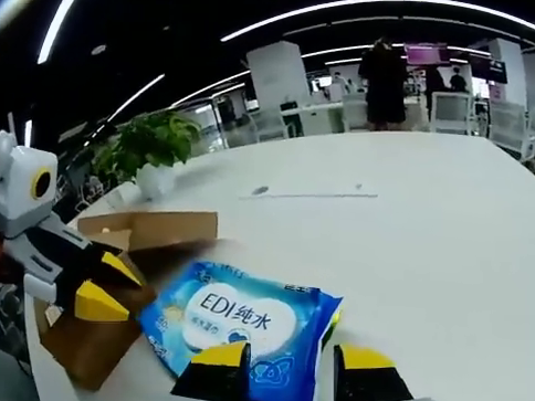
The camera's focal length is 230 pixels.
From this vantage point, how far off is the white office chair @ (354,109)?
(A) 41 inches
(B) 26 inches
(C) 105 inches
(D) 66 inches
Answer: (C)
